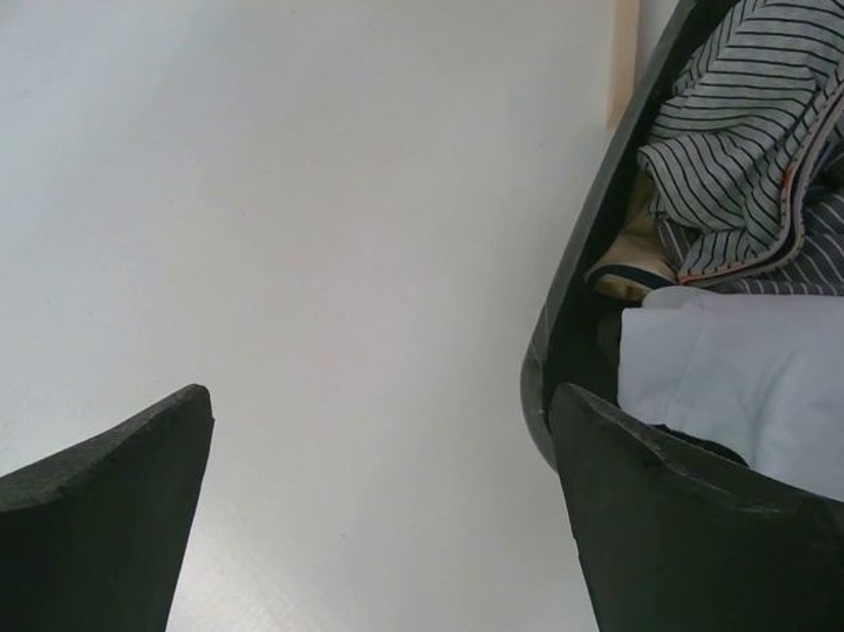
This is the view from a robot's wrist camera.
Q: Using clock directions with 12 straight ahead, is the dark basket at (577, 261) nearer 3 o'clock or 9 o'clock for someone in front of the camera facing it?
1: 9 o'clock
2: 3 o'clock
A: 1: 9 o'clock
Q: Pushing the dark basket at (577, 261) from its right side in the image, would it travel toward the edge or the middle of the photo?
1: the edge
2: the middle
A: 2: the middle
